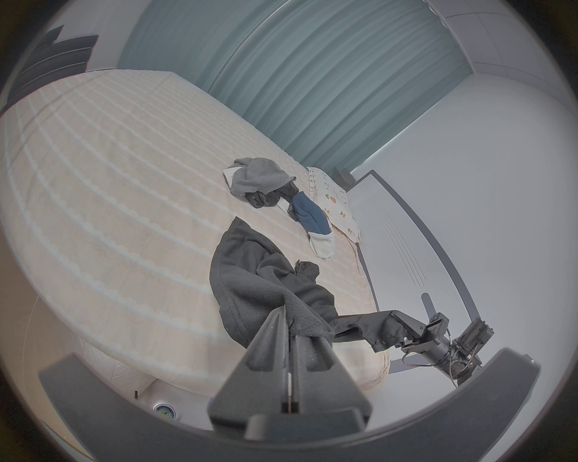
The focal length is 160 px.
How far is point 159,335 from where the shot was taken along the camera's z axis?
0.17 metres

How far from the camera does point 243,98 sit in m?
1.17

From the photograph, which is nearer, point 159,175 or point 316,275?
point 159,175

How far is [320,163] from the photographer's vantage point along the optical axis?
166.0cm

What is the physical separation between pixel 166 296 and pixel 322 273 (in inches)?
19.91

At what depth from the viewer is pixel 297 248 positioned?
0.56m

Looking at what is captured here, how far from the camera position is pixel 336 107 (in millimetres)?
1207

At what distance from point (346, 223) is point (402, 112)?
56.85 inches

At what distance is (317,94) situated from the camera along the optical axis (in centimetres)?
113.7

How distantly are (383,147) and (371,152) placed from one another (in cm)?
15.2

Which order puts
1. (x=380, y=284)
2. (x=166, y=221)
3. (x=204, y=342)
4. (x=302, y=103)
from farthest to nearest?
(x=302, y=103) > (x=380, y=284) > (x=166, y=221) > (x=204, y=342)

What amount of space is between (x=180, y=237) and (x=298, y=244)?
0.40 m

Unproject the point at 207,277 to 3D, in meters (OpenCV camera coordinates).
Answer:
(-0.162, 0.095, 0.287)

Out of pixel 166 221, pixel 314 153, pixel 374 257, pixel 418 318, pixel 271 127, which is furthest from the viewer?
pixel 314 153

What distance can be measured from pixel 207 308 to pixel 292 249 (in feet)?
1.13

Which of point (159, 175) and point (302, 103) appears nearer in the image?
point (159, 175)

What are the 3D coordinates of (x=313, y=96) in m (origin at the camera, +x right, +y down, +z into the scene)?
(0.231, -1.237, 1.147)

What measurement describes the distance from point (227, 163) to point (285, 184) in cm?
24.5

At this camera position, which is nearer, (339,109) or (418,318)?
(418,318)

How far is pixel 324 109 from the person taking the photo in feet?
4.03

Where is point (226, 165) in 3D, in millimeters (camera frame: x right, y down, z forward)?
(-234, -249, 544)

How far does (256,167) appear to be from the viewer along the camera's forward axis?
0.50m

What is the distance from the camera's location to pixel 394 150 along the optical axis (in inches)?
48.57
